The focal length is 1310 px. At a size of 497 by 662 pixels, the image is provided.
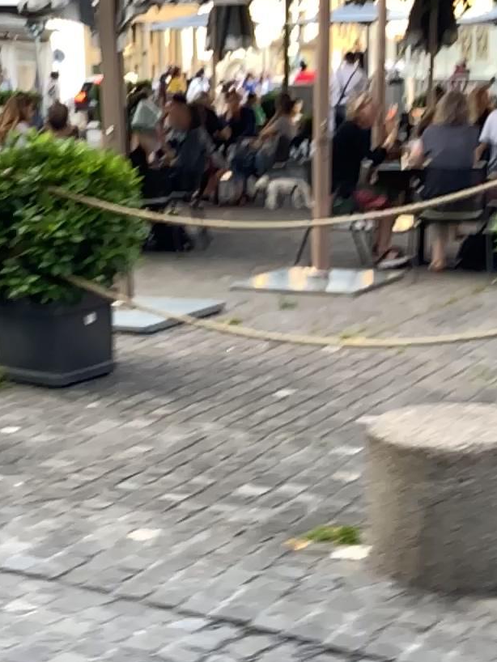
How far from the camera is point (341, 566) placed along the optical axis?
12.1 feet

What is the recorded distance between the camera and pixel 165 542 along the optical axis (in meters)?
3.88

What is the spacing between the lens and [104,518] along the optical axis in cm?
410

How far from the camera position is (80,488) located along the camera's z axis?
4.42 m

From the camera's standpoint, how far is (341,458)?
476cm
